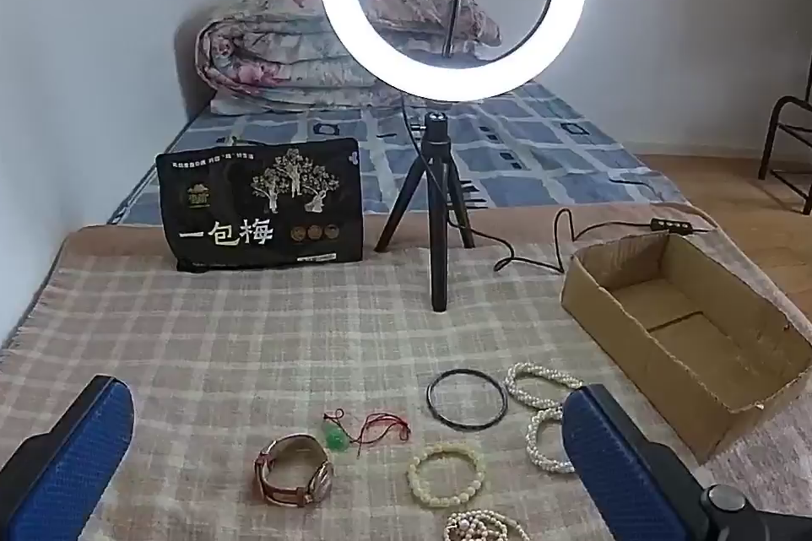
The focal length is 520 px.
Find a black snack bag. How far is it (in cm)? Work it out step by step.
Pixel: (238, 204)
Endpoints: (161, 210), (361, 199)
Size in pixels = √((361 - 161)² + (210 - 199)²) = 200 px
Actual size ≈ 23.6 cm
Distance from the camera = focal length × actual size / size in pixels = 520 × 23.6 / 200 = 61.4 cm
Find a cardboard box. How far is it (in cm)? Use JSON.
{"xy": [717, 357], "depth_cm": 42.3}
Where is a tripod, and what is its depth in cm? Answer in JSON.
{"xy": [435, 162], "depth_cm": 53.9}
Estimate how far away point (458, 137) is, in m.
1.06
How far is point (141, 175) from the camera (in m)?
0.95
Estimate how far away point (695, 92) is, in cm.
168.3
